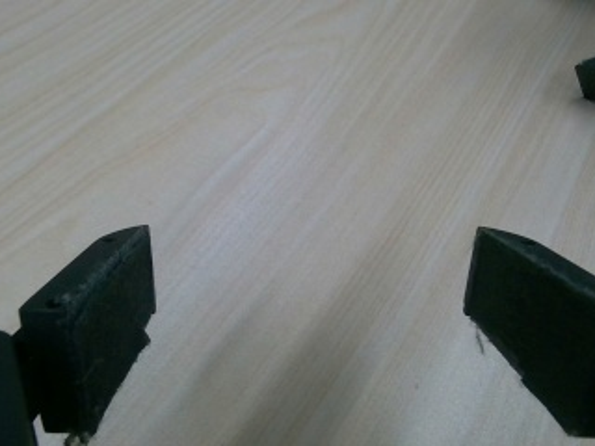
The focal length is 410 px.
Along the viewing direction, how far away is the point at x=538, y=116?
[a] 3.7 inches
[b] 7.9 inches
Answer: b
Check which of the point at x=449, y=404 and the point at x=79, y=168 is farther from the camera.
[a] the point at x=449, y=404
[b] the point at x=79, y=168
Answer: b
is the point at x=185, y=294 further away than 4.2 inches from cam
[a] Yes
[b] No
Answer: a
Estimate depth: the point at x=471, y=32.
[a] 5.1 inches
[b] 2.9 inches
[c] 1.6 inches
[d] 8.9 inches
Answer: d
Find the distance between the point at x=194, y=394 and the camera.
[a] 12.7 inches
[b] 7.9 inches
[c] 20.3 inches
[d] 5.0 inches
Answer: d
How far does the point at x=69, y=367 lie from the point of view of this shot?
[a] 2.5 inches
[b] 1.3 inches
Answer: a
What's the as-the-crow-flies distance from the point at x=69, y=367 to the point at x=471, y=32?
[a] 9.7 inches
[b] 21.3 inches
Answer: a
Find the real distance, not the image one, between the point at x=79, y=168 and the point at x=194, y=394.
[a] 2.0 inches
[b] 4.0 inches
Answer: b
